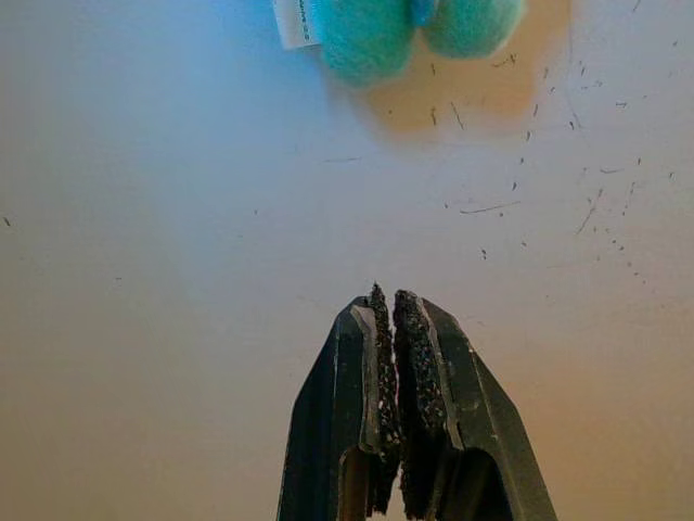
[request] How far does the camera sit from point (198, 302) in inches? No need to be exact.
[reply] 8
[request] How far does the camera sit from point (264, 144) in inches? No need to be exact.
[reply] 7
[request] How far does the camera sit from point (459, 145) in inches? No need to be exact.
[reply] 7
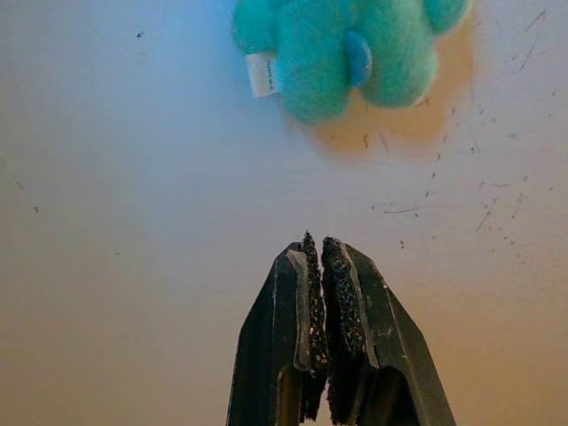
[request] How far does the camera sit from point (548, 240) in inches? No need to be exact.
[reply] 8
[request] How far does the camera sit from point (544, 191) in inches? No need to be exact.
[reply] 7
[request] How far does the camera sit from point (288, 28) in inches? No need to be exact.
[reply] 5
